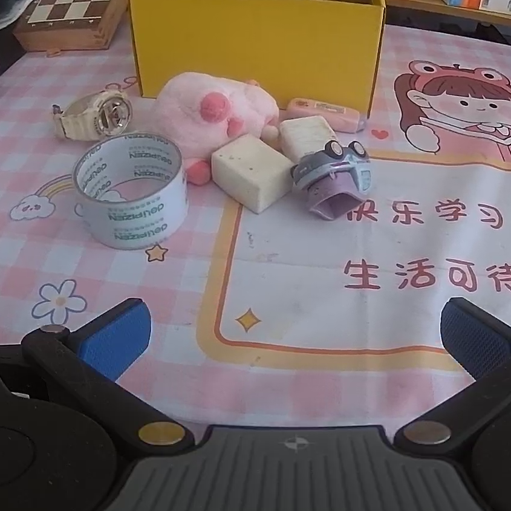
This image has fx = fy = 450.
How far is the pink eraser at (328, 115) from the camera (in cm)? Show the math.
Physical size ≈ 7.4 cm
Edges: (286, 106), (362, 124)
Apparent size = √((362 - 286)² + (124 - 106)²) = 78 px
Distance from the camera = focal length × physical size / apparent size = 450 × 7.4 / 78 = 42.7 cm
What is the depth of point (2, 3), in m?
0.505
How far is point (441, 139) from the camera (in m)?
0.430
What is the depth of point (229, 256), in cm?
30.9
